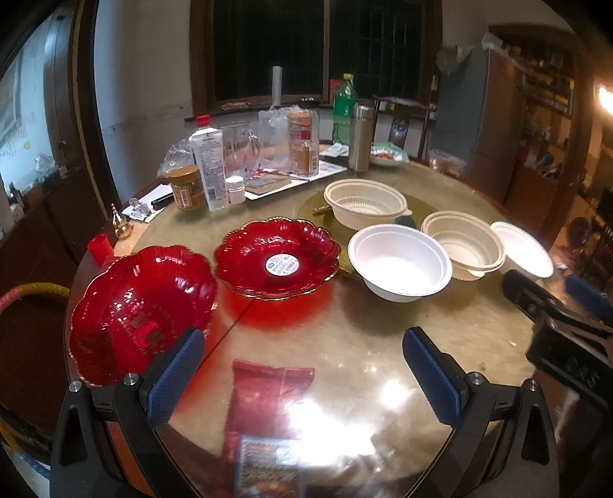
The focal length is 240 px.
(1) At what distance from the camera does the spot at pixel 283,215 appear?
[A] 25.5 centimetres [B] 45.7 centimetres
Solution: B
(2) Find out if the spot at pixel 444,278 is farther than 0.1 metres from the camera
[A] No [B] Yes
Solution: B
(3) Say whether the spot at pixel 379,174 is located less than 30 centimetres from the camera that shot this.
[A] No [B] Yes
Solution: A
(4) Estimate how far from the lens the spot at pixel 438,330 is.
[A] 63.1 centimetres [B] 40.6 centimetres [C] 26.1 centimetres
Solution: C
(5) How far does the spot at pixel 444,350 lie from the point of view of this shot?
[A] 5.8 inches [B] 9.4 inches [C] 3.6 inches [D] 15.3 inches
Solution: B
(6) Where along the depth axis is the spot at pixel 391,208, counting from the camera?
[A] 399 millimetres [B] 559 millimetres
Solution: A
